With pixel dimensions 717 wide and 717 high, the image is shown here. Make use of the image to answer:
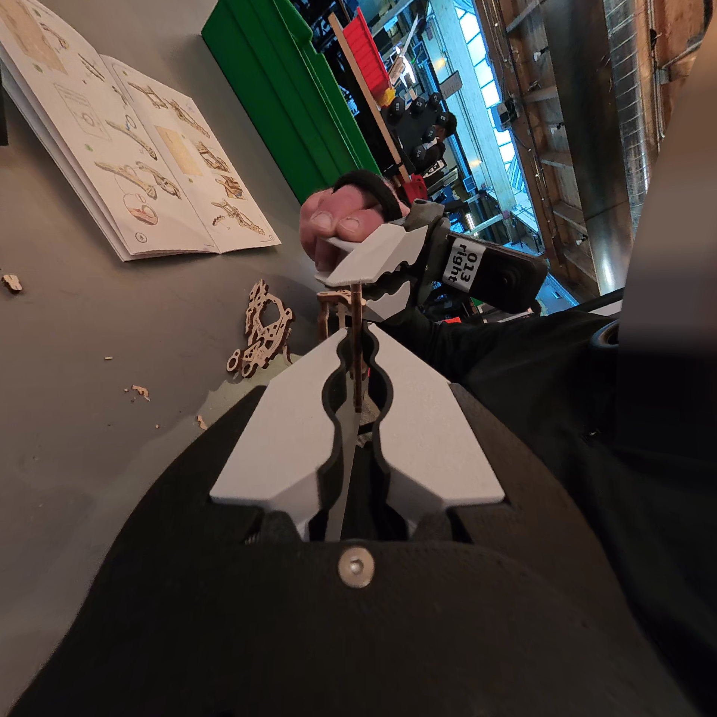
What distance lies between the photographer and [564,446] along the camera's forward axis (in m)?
0.28

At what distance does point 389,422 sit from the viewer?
0.08m

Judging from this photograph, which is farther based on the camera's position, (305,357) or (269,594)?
(305,357)

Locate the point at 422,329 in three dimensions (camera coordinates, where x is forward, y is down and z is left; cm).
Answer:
(47.8, -4.6, -10.1)

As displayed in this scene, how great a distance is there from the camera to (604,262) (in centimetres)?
409.4

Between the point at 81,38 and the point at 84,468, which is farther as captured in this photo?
the point at 81,38

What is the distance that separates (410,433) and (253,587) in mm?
46

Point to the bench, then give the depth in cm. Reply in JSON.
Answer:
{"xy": [97, 329], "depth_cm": 16.0}

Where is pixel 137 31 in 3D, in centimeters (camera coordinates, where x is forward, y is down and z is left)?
(28.0, -30.4, 20.5)

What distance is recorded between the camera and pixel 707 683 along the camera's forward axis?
180mm

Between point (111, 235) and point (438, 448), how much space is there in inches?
8.84

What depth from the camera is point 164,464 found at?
163 millimetres

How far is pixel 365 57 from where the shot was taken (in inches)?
54.85

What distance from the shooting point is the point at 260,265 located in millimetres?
308

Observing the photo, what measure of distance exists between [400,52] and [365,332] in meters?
3.66

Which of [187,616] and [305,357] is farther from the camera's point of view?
[305,357]

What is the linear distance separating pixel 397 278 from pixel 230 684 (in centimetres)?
20.7

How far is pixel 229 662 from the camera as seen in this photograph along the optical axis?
0.131 ft
